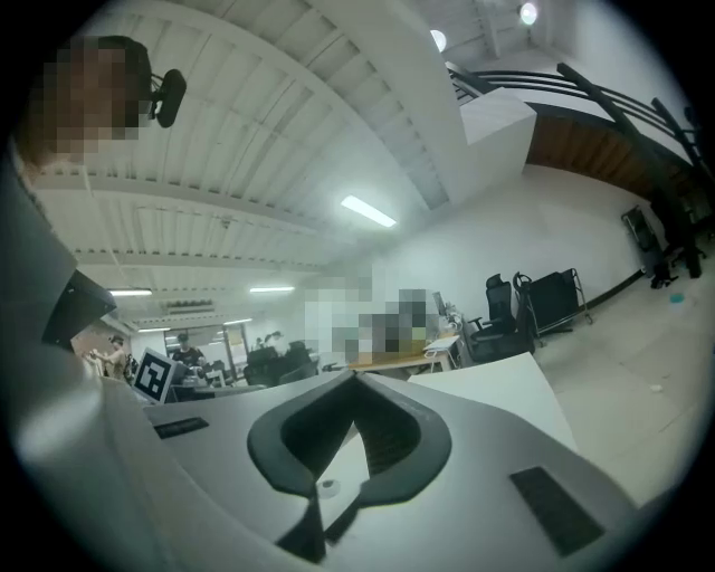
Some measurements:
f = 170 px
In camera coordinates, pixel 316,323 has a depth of 4.99 meters.
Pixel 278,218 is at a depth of 2.40 meters.
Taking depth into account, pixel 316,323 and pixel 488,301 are 4.38 meters apart.
